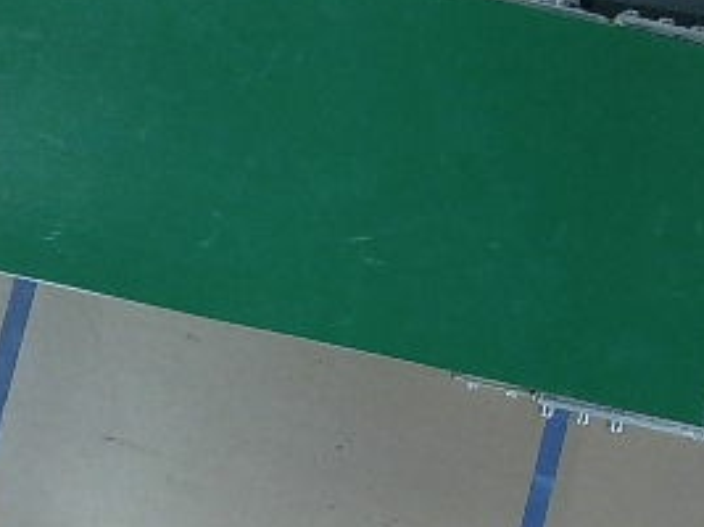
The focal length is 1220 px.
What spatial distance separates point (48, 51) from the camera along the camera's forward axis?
48.8 cm

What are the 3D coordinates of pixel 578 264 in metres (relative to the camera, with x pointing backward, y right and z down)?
(-0.470, 0.088, 0.001)

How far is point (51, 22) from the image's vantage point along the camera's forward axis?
488mm

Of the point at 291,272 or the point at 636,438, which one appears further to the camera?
the point at 636,438

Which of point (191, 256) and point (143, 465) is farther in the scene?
point (143, 465)

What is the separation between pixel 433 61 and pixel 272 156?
73 mm

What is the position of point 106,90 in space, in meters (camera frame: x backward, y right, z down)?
(-0.485, -0.094, -0.067)

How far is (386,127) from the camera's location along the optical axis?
1.566 feet

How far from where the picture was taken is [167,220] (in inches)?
18.93

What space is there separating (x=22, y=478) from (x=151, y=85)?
0.19m

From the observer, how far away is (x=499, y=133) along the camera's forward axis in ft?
1.56

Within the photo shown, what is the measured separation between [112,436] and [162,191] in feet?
0.43

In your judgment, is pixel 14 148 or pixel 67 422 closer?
pixel 14 148

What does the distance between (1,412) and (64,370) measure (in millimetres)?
33

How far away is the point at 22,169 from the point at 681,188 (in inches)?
10.05

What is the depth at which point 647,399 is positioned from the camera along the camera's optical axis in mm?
466

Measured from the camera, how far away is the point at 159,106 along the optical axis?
48.4cm

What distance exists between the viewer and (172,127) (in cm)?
48.3

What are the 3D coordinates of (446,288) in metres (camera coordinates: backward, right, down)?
(-0.473, 0.037, 0.010)

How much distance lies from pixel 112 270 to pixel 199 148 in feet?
0.19

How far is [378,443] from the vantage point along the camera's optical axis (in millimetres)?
546
